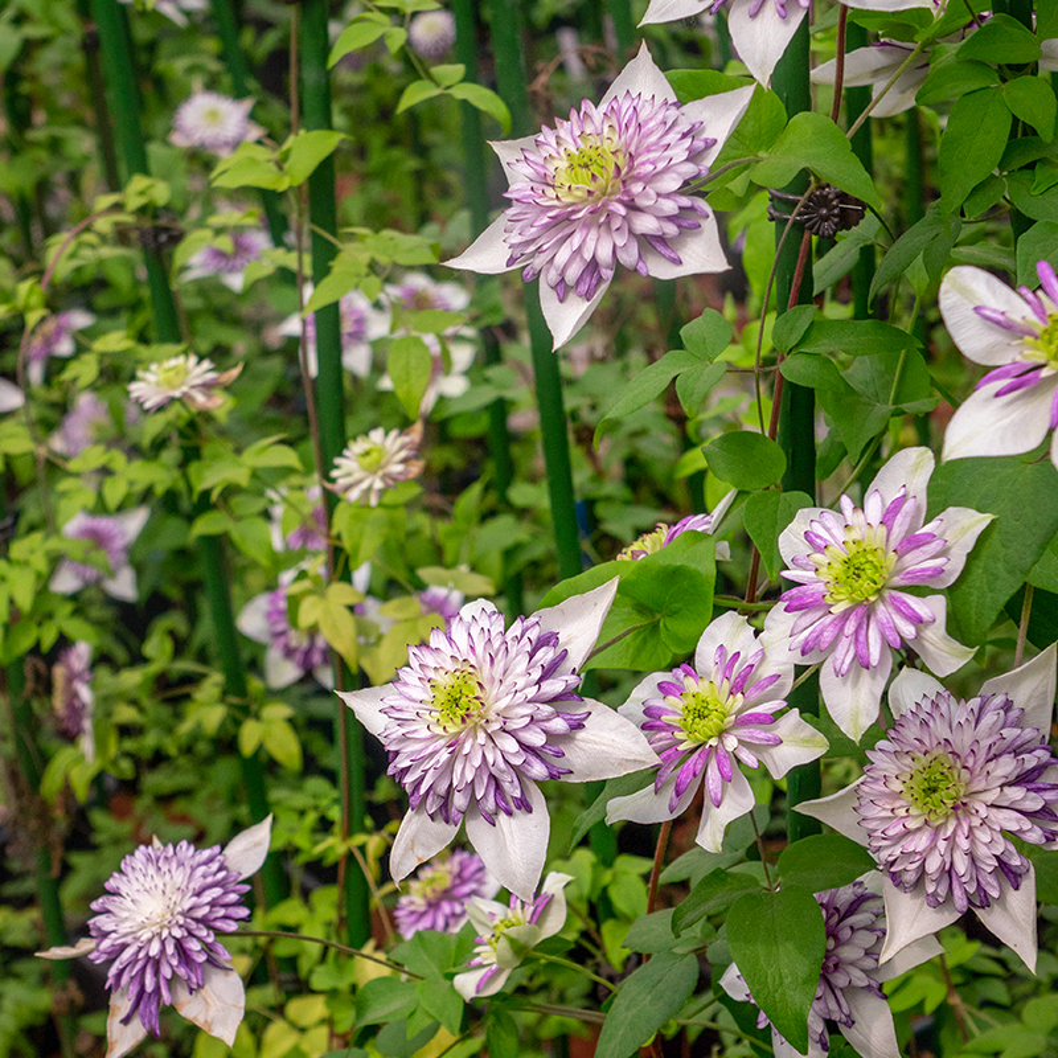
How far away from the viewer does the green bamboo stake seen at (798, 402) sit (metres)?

about 0.555 metres

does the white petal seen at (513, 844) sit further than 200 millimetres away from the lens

yes

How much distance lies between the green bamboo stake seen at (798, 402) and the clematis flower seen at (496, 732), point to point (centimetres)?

about 16.5 centimetres

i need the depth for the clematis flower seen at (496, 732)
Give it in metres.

about 0.489 metres

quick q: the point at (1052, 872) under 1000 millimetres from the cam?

yes

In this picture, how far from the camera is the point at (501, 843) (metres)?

about 0.492 metres

